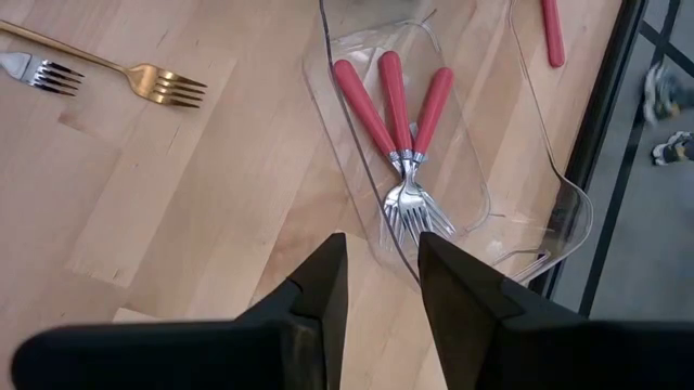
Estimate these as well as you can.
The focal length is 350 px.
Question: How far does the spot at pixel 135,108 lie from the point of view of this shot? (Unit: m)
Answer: 0.277

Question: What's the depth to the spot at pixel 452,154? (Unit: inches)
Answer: 14.6

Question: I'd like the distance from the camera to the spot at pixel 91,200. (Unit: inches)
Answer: 10.5

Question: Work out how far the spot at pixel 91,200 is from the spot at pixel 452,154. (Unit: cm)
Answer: 32.8

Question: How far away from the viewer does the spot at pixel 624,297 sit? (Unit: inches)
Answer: 66.2

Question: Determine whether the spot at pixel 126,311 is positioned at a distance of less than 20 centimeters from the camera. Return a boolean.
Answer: False

